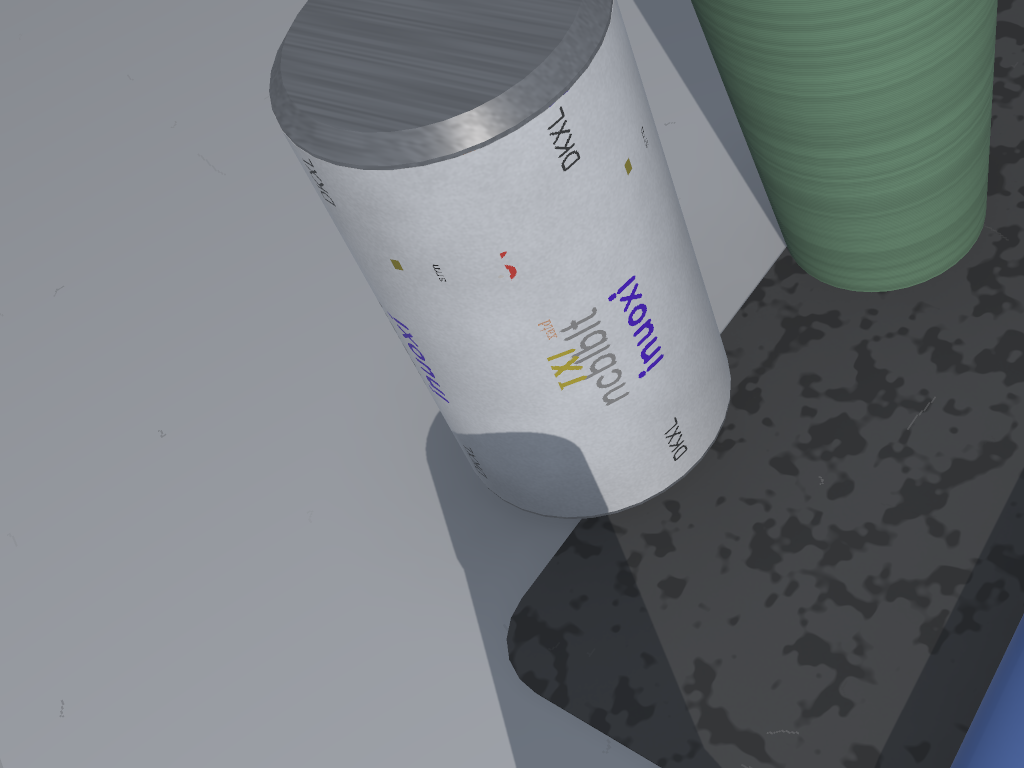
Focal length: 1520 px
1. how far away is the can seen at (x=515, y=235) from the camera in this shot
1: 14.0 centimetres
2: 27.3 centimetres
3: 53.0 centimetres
2
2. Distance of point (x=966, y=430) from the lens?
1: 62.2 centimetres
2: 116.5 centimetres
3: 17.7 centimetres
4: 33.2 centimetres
4
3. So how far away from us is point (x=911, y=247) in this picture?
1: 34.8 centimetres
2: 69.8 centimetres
1
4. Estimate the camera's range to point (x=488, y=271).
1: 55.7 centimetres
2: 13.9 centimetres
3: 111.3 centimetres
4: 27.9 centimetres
4
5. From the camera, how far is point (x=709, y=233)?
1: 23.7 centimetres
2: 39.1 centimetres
2
